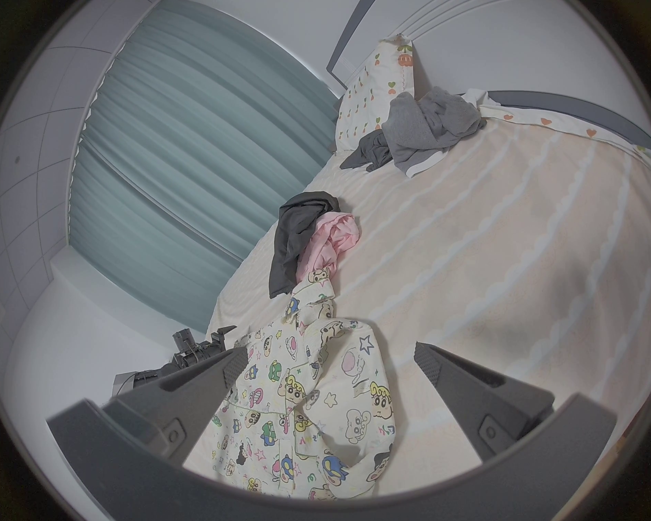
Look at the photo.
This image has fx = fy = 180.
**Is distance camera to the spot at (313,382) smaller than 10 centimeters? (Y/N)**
N

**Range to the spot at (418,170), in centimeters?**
35.6 centimeters

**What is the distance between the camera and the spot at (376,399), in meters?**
0.170 meters

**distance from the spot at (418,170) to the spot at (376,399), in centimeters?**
44.6 centimeters

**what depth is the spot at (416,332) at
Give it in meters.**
0.191 meters

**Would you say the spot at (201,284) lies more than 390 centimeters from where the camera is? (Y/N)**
N

